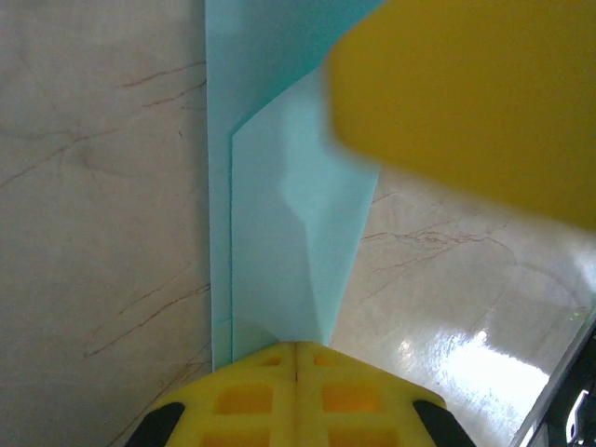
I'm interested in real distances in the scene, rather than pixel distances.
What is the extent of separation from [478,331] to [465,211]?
5.7cm

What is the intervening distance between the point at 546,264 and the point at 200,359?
0.646ft

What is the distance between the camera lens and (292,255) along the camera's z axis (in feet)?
0.297

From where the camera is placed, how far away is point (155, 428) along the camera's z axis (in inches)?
2.24

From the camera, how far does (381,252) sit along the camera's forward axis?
0.368 feet

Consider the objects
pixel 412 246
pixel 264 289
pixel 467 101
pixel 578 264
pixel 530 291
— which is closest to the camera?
pixel 467 101

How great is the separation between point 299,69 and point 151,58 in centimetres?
3.4

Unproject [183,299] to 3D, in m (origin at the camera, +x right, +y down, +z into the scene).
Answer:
(-0.023, 0.016, 0.076)

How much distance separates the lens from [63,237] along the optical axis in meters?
0.062

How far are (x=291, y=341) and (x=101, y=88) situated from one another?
0.228 feet

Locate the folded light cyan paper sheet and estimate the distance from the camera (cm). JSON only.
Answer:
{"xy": [279, 232], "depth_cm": 8.7}

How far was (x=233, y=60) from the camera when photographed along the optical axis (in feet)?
0.247

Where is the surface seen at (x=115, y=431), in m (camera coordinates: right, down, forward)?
(-0.035, 0.041, 0.071)

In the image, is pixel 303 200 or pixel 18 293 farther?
pixel 303 200

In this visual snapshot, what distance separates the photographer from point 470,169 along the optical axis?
1.55 inches

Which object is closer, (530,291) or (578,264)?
(530,291)

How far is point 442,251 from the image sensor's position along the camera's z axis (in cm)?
13.3

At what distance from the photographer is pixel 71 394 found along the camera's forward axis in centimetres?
6.6
